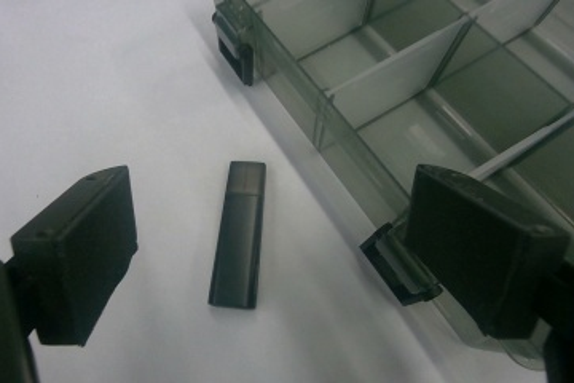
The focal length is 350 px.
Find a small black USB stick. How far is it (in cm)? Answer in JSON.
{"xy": [239, 232], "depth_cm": 13.9}
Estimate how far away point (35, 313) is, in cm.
6.7
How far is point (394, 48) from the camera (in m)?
0.170
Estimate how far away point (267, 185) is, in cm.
15.5
